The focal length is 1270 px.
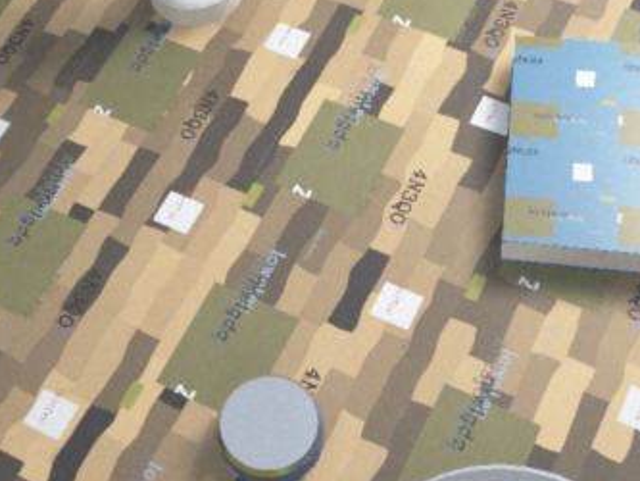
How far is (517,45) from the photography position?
1.181 metres

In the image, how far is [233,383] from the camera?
3.497 feet

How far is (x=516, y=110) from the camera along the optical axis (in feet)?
3.757

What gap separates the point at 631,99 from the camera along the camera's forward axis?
114.6 centimetres

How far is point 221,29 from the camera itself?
1.250 meters

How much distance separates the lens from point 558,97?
1150 millimetres

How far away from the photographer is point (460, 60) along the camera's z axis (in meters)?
1.219
